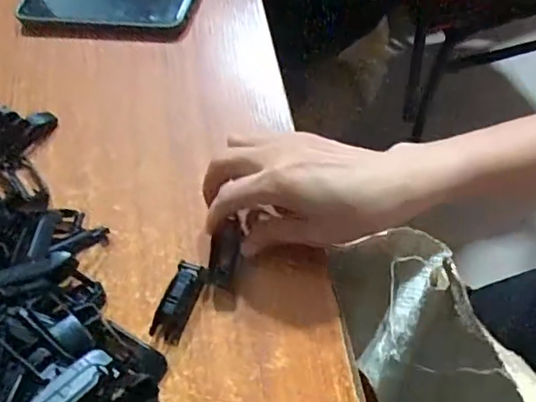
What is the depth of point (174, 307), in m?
0.324
